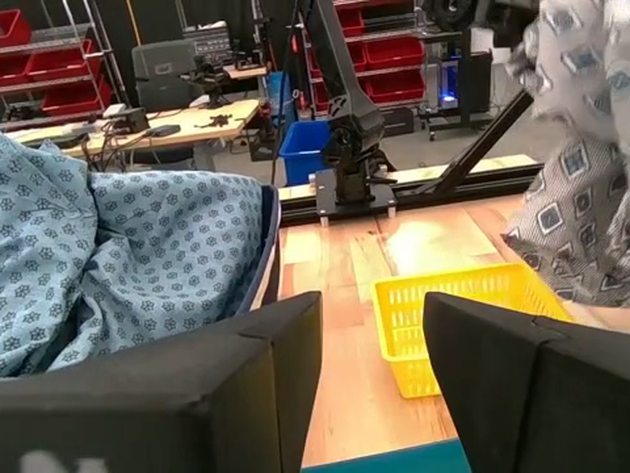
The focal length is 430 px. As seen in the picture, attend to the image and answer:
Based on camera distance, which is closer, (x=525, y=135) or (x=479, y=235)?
(x=479, y=235)

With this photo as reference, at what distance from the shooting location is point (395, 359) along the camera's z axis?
0.32 meters

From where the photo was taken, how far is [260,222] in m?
0.42

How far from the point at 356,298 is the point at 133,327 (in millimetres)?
250

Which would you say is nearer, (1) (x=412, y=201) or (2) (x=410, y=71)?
(1) (x=412, y=201)

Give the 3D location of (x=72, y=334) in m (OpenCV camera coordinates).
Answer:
(-0.165, 0.067, 0.298)

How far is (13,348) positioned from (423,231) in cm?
48.8

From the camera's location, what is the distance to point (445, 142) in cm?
333.6

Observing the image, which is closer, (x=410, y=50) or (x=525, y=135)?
(x=525, y=135)

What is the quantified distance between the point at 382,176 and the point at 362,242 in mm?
224

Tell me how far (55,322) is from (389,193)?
1.689ft

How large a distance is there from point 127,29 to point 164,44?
1.45 meters

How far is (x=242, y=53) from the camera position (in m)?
3.70

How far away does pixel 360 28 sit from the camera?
3575 millimetres

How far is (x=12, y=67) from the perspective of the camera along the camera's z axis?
3.75m

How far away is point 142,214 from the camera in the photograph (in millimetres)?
379

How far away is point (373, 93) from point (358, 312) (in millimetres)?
3588

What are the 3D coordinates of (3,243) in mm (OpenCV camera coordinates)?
(-207, 5, 292)

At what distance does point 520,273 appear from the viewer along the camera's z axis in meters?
0.39

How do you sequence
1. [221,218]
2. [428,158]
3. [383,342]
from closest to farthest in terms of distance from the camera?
[383,342]
[221,218]
[428,158]

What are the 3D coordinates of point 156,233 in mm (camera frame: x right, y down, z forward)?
(-137, -3, 378)

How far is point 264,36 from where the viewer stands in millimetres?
3504

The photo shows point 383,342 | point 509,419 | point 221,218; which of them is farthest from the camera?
point 221,218
